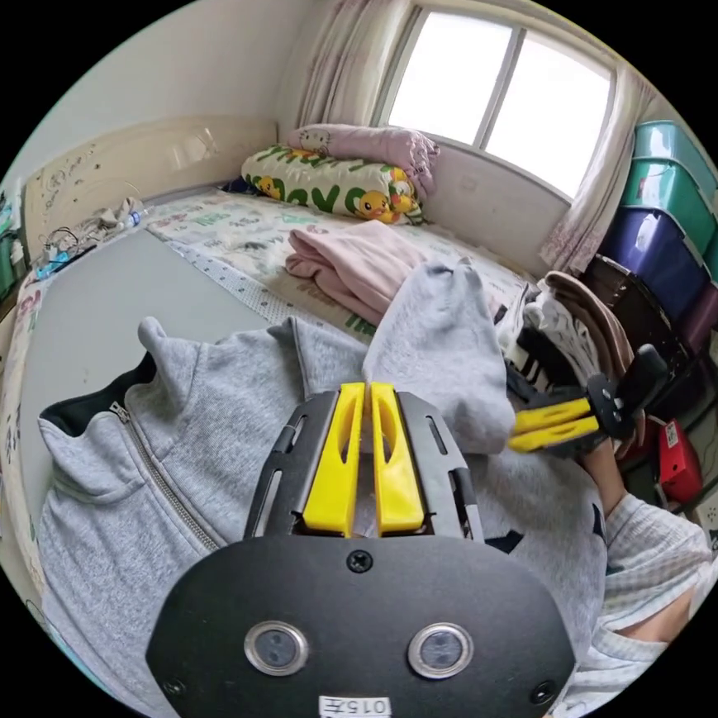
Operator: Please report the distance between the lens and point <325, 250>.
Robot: I'd say 0.458 meters.
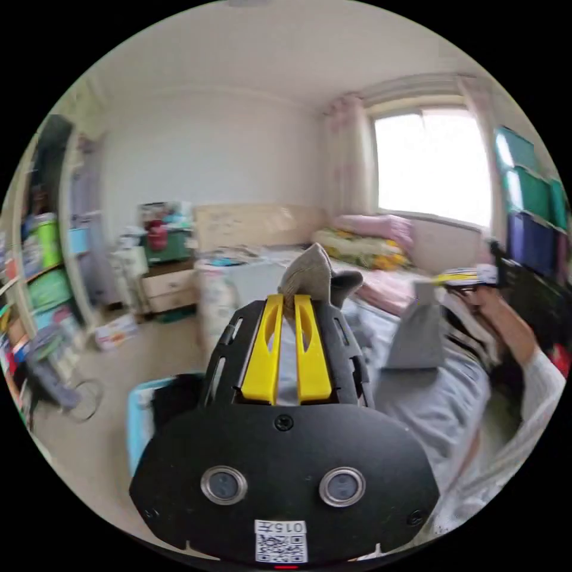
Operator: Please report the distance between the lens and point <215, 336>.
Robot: I'd say 0.686 meters.
